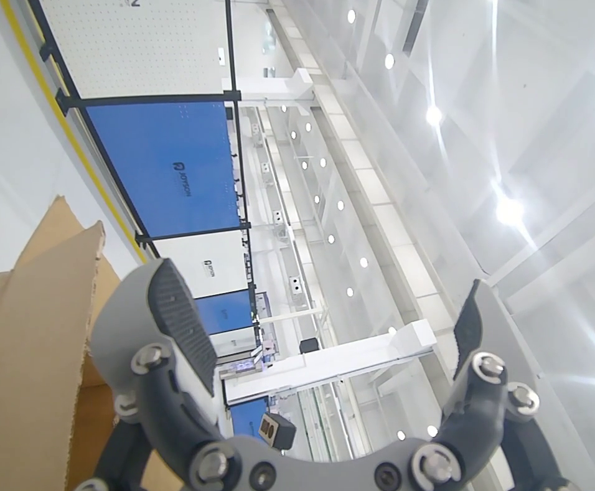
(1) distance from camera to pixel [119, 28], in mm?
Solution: 1820 millimeters.
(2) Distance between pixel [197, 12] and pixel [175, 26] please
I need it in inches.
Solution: 6.1 inches.
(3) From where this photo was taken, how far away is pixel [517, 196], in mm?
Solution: 4074 millimeters.
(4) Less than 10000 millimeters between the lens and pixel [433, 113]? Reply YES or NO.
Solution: YES.
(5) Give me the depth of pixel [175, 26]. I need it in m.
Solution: 1.862 meters.
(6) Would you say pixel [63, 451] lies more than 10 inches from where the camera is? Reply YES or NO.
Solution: NO.
